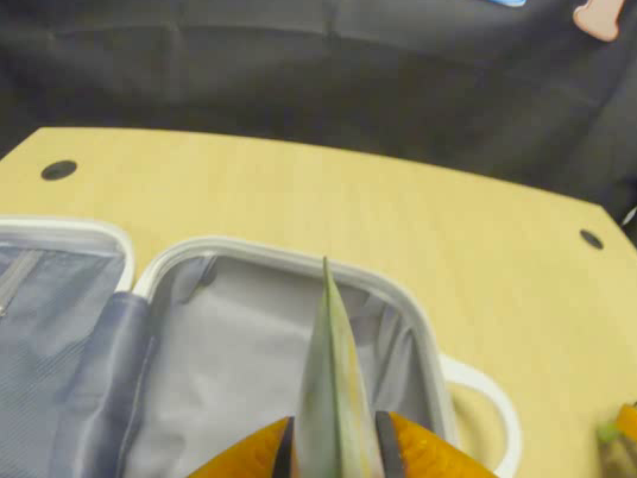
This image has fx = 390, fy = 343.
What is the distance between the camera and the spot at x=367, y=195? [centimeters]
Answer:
60.1
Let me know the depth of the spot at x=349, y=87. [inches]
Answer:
31.4
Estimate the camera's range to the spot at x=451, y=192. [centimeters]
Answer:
67.1
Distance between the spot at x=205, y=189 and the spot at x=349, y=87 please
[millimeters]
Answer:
464
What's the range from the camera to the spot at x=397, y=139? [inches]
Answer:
34.2
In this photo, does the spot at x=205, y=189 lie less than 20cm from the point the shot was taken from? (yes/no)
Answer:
No.
